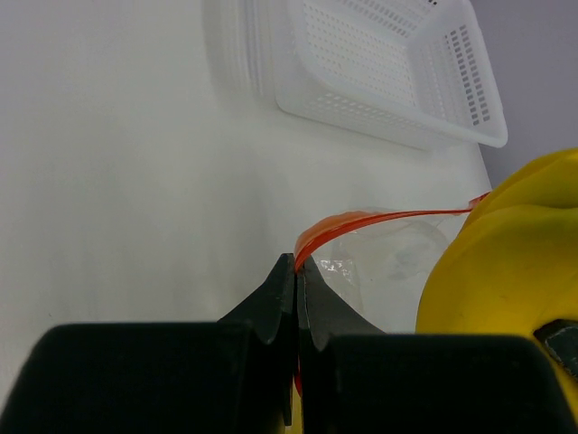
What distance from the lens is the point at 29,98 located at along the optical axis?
26.5 cm

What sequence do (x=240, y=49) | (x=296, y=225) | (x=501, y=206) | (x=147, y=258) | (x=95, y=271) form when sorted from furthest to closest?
1. (x=240, y=49)
2. (x=296, y=225)
3. (x=147, y=258)
4. (x=95, y=271)
5. (x=501, y=206)

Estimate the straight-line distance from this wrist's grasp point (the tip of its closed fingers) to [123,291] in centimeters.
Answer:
17.7

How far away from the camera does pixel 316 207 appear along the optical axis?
39.0cm

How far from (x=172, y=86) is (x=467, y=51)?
1.436ft

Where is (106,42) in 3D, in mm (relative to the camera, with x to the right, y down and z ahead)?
(-166, -155, 309)

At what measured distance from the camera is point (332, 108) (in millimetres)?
370

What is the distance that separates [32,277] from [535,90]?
74.1 centimetres

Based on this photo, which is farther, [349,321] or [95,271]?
[95,271]

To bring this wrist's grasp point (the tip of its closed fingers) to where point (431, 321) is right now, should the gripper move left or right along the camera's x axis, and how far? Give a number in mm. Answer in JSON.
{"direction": "right", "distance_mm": 55}

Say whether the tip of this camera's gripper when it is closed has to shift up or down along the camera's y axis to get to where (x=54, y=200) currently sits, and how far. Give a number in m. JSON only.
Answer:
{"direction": "up", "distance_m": 0.032}

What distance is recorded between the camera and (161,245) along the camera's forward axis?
0.288m

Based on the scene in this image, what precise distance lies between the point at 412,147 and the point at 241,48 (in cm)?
28.2

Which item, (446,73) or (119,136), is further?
(446,73)

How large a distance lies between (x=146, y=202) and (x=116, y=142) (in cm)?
5.7

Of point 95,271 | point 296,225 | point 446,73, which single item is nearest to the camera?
point 95,271

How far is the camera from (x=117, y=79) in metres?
0.306

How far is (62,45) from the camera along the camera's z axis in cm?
28.9

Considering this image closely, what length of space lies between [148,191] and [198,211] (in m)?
0.045

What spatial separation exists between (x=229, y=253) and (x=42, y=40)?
23.0 cm

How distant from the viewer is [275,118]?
15.50 inches

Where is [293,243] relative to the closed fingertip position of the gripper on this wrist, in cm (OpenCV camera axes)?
(-0.2, 0.7, 21.1)

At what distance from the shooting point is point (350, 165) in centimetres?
43.9

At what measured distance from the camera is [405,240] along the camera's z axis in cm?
45.5

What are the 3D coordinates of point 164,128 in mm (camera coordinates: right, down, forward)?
(-117, -80, 318)

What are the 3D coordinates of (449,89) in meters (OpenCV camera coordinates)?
(0.239, -0.196, 0.538)

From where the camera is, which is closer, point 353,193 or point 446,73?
point 353,193
